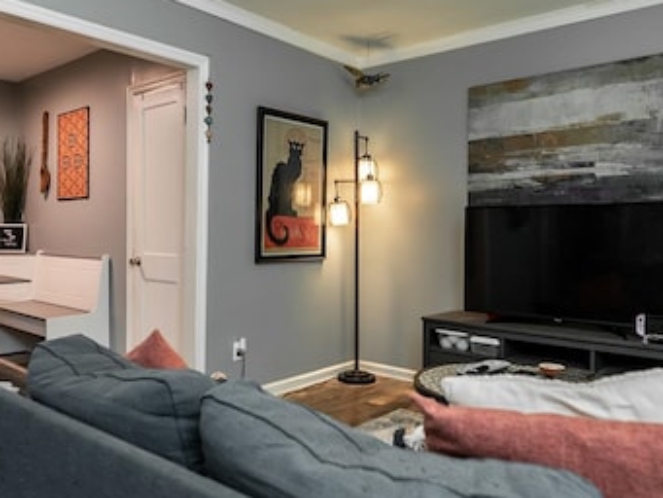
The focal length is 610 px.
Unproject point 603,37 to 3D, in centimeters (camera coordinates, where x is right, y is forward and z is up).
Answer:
(162, 358, 124)

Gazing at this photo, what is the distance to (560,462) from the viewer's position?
2.88 feet

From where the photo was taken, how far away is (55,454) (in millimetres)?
1344

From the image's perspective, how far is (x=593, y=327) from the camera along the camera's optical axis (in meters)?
3.37

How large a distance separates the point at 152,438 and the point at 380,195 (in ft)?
11.6

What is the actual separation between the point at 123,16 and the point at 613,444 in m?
3.36

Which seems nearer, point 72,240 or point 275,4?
point 275,4

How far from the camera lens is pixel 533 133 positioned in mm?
3850

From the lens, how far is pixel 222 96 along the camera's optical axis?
12.8ft

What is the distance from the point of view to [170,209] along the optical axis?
427 cm

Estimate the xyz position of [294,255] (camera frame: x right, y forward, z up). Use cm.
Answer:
(-25, 437, -6)

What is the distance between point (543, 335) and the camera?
330cm

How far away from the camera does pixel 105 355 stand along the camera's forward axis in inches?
67.4

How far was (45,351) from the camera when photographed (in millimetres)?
1737

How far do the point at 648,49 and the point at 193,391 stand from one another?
3310 millimetres

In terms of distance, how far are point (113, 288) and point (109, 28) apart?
78.4 inches

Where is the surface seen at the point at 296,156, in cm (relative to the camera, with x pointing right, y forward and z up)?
(-23, 436, 63)

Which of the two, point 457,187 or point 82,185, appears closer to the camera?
point 457,187

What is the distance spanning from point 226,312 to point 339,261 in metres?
1.15

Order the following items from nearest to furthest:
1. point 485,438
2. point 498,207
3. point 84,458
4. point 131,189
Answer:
point 485,438 < point 84,458 < point 498,207 < point 131,189

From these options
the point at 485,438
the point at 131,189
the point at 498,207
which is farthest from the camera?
the point at 131,189

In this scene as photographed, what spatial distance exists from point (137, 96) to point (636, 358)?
3.67m

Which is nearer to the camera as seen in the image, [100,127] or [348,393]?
[348,393]
